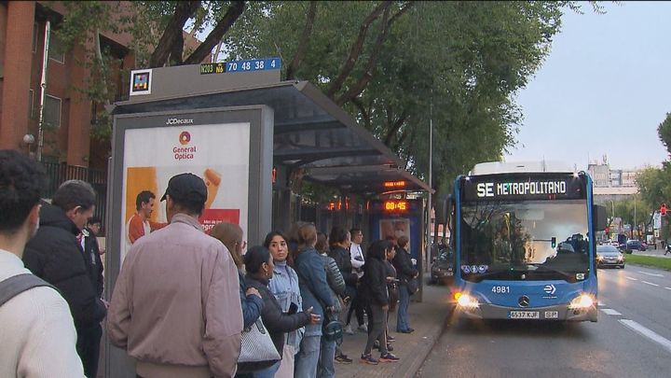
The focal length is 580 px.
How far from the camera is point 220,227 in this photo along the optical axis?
3805 mm

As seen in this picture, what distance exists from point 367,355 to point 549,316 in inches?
164

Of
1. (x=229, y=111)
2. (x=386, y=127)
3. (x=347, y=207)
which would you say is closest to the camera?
(x=229, y=111)

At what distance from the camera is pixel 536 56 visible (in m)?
16.1

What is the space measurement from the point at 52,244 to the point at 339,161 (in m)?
6.61

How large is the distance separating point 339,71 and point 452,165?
12226 millimetres

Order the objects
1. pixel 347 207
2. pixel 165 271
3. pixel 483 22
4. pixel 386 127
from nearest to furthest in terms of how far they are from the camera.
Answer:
pixel 165 271
pixel 483 22
pixel 347 207
pixel 386 127

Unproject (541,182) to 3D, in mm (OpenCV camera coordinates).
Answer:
(3868, -122, 10844)

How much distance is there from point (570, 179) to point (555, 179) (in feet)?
0.86

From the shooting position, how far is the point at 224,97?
5457 mm

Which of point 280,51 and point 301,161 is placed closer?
point 301,161

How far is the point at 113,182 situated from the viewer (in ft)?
18.8

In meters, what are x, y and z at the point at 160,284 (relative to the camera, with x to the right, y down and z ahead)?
(-0.89, 0.48, 2.93)

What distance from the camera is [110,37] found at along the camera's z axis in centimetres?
1065

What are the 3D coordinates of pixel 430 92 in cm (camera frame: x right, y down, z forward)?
(241, -245, 1476)

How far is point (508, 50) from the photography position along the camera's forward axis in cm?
1452

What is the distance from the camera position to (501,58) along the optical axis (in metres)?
14.7

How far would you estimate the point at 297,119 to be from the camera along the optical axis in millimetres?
6355

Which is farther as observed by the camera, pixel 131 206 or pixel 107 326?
pixel 131 206

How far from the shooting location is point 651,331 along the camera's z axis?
11672mm

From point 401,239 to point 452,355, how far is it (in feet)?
7.05

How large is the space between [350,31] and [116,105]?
6350 millimetres

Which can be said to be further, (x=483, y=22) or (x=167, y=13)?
(x=483, y=22)
